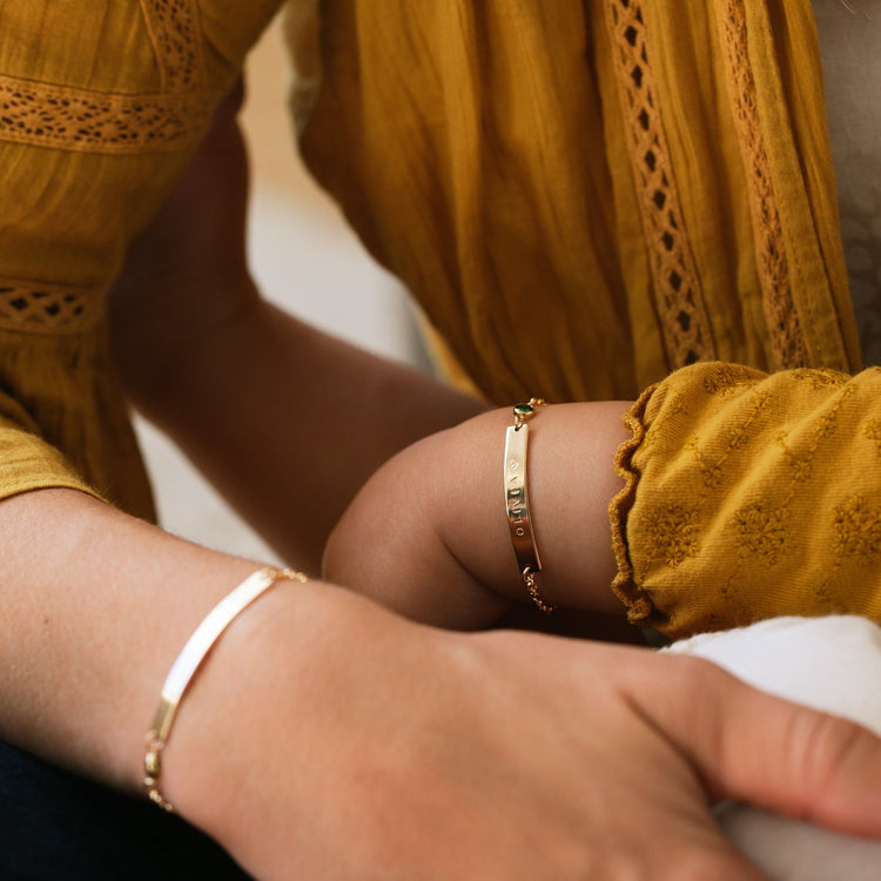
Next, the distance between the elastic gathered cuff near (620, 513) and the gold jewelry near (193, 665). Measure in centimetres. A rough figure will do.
10
